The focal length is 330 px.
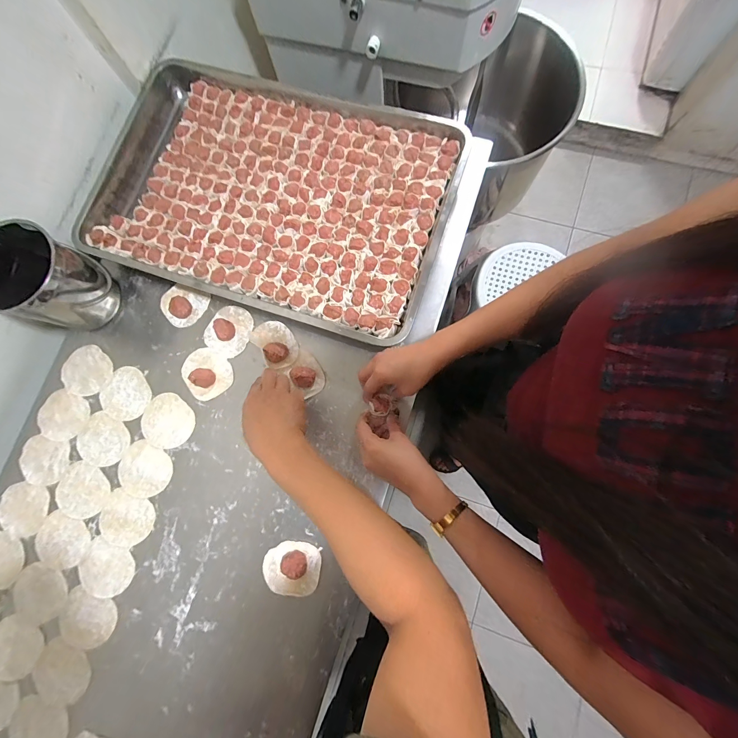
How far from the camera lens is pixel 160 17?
570 mm

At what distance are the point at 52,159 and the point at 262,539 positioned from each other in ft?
2.23

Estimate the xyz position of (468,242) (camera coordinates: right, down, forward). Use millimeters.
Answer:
(418, -531, 1373)

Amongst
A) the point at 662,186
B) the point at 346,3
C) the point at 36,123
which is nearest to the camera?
the point at 36,123

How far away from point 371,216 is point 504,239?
1065mm

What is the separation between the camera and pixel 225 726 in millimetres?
448

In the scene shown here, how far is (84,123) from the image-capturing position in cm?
54.1

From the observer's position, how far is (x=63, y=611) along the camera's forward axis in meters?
0.48

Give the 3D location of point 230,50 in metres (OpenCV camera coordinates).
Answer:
(-0.297, -0.683, 0.699)

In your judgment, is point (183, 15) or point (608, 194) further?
point (608, 194)

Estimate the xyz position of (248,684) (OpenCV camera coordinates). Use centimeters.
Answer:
(-16.8, 44.1, 45.5)

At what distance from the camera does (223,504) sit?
49.5cm

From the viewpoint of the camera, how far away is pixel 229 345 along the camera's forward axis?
1.767ft

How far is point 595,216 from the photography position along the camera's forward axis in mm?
1321

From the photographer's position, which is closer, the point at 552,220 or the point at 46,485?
the point at 46,485

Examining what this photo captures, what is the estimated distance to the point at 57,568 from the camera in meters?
0.49

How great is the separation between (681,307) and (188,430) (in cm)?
58.0

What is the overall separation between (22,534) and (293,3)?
1.03 meters

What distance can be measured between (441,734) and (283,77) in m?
1.13

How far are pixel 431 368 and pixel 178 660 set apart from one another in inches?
21.33

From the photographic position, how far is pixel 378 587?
285 mm

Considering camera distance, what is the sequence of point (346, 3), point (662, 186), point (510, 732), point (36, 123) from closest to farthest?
point (510, 732) < point (36, 123) < point (346, 3) < point (662, 186)
